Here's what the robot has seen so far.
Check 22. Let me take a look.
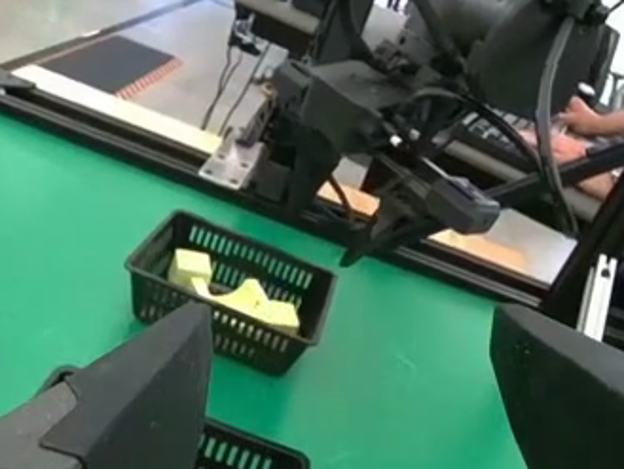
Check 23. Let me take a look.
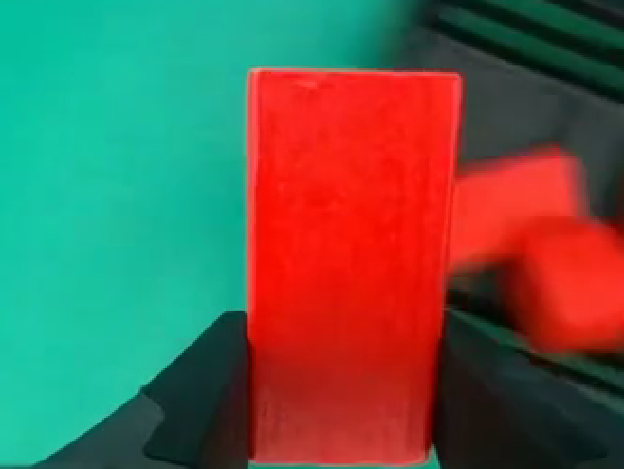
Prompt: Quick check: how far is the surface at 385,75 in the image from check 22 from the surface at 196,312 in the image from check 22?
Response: 0.295 m

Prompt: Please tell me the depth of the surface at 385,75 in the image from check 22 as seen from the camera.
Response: 0.369 m

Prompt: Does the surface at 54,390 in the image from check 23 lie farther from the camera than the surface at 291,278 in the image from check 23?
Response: yes

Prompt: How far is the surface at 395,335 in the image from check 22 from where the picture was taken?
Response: 0.618 m

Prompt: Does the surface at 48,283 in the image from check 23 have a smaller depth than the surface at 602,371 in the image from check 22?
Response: no

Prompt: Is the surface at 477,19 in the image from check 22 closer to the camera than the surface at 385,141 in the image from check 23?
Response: no

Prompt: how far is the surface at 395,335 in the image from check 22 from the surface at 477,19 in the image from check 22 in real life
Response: 0.366 m

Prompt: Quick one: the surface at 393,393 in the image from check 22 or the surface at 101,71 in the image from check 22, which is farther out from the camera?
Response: the surface at 101,71 in the image from check 22

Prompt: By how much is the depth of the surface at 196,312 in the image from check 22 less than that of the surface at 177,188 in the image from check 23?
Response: 0.129 m

